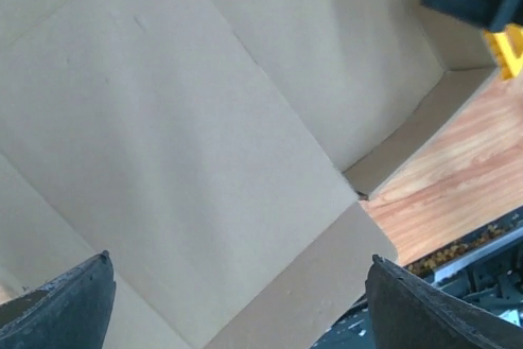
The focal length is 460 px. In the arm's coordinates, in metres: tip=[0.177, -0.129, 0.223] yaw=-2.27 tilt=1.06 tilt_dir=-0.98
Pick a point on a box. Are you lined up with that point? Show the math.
Box: pixel (97, 131)
Going straight down, the gripper lands at: (111, 259)
Gap right in the image ~ -0.015 m
Gap up in the image ~ 0.096 m
Image right, in the arm's axes = (cos(yaw), sin(yaw)) = (cos(-2.27), sin(-2.27)) = (-0.644, -0.765)
Image up, in the arm's axes = (-sin(yaw), cos(yaw)) = (0.765, -0.644)
Move = gap right * image right + gap up * image up = -0.015 * (-0.644, -0.765) + 0.096 * (0.765, -0.644) = (0.083, -0.050) m
Goal = tip + move = (0.177, -0.129) + (0.083, -0.050) = (0.260, -0.179) m
Distance to move = sqrt(0.083**2 + (-0.050)**2) = 0.097 m
Lined up (within 0.02 m)? 0.097 >= 0.02, so no
